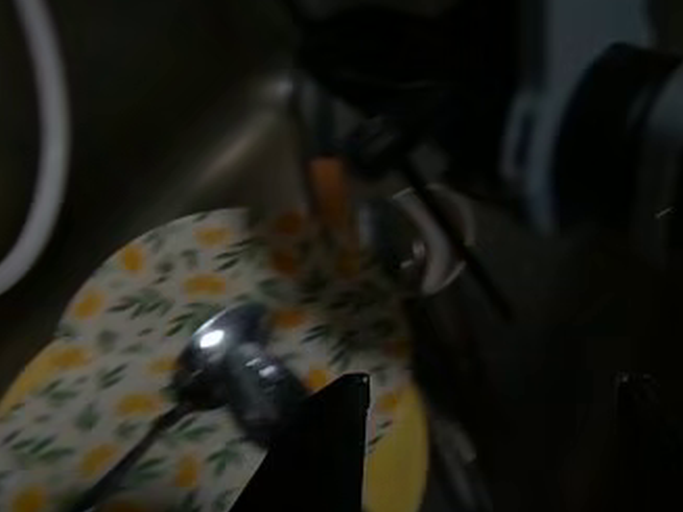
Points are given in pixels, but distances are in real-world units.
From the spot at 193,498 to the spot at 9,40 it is 8.8 in.
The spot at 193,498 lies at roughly 14.5 in from the camera.
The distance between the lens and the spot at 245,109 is 22.0 in.
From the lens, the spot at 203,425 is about 15.5 in away.
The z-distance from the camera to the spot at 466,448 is 15.8 in.
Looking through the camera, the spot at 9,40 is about 15.6 in away.
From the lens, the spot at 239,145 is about 21.5 in away.
